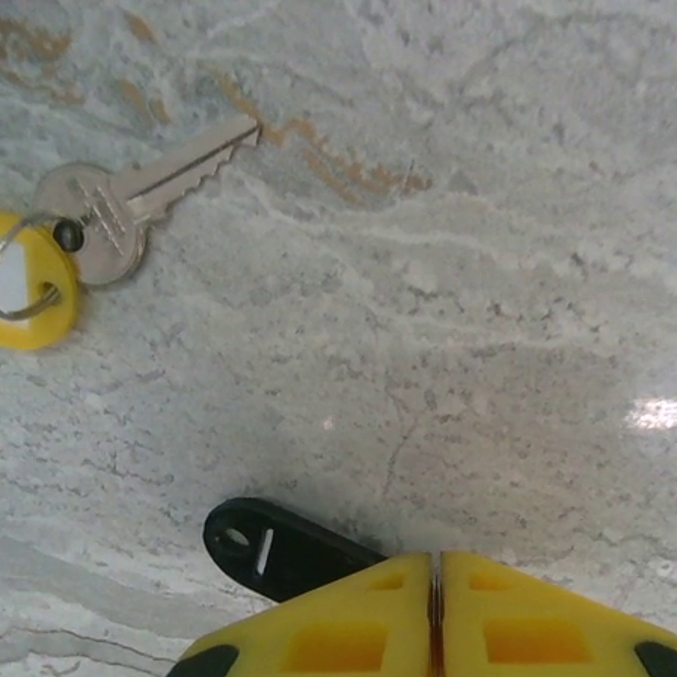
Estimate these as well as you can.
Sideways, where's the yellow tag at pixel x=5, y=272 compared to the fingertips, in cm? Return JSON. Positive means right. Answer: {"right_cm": -6.7}
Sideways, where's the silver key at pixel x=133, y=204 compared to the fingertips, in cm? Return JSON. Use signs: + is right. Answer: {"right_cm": -4.5}
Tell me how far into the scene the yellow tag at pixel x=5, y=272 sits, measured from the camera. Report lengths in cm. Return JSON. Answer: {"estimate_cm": 9.1}
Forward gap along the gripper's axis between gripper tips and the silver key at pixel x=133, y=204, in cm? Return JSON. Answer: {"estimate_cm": 2.1}
